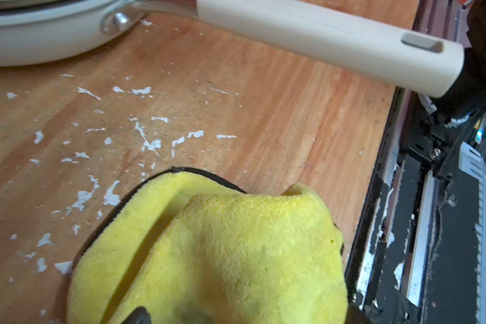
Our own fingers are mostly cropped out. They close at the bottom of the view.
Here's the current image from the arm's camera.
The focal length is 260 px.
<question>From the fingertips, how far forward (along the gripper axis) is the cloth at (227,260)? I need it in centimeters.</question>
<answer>5.0</answer>
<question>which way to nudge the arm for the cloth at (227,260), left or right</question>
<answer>left</answer>
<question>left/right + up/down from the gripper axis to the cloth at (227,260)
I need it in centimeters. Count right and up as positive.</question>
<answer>(-1.1, -2.3)</answer>
